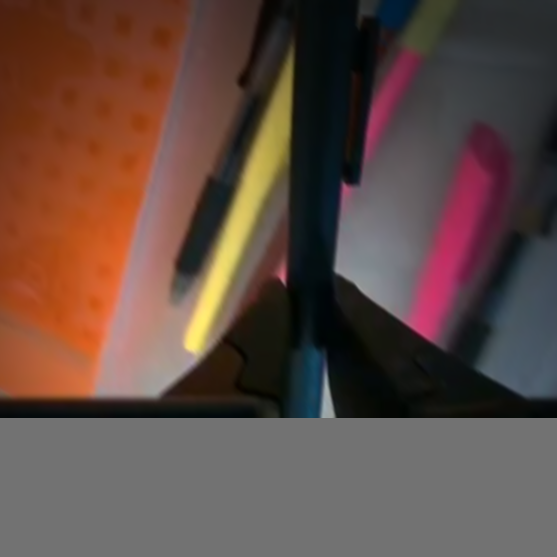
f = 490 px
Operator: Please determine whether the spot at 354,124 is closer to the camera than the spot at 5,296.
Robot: Yep
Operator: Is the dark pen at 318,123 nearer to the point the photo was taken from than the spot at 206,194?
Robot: Yep
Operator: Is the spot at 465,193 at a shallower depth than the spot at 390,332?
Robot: Nope
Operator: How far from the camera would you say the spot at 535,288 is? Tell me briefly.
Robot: Roughly 16.2 cm from the viewpoint.
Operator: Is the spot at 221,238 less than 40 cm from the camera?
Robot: Yep
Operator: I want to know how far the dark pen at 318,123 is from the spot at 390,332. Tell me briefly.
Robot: About 3.7 cm apart.
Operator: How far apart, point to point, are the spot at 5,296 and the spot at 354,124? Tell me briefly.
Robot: roughly 20.7 cm
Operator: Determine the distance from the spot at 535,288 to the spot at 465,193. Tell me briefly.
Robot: Just about 3.9 cm.
